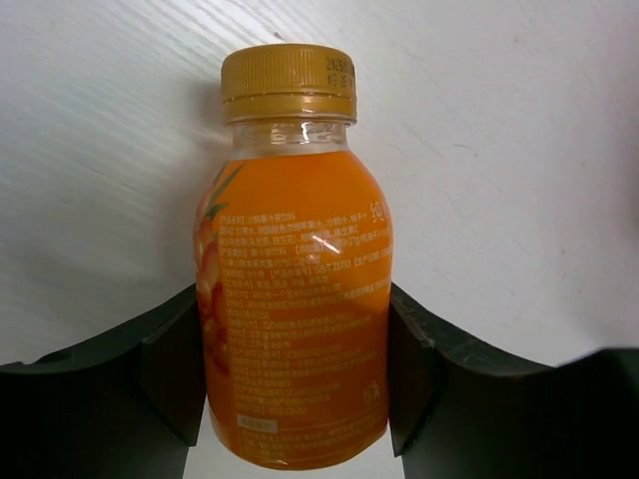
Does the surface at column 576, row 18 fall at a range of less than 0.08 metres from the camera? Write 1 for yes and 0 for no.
0

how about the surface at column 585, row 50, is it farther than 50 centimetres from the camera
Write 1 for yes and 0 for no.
0

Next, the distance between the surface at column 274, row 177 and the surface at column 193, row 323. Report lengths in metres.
About 0.050 metres, straight-line.

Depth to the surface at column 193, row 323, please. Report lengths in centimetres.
Approximately 11.4 centimetres.

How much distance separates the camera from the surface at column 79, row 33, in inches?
Depth: 4.7 inches.

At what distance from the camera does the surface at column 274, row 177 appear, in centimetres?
That's 9.9 centimetres.

